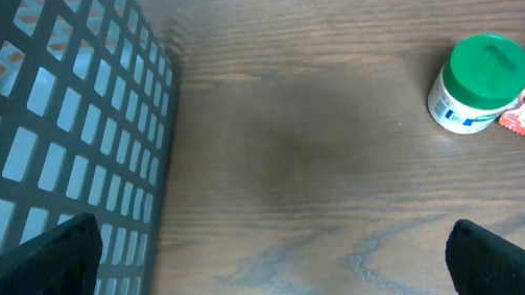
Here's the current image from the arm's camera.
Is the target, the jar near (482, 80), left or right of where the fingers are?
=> right
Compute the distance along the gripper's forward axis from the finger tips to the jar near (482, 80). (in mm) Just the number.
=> 201
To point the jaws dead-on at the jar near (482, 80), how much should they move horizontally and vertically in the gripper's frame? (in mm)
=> right: 172, down: 25
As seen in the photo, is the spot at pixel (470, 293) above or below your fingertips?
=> below
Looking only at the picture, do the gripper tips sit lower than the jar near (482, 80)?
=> yes
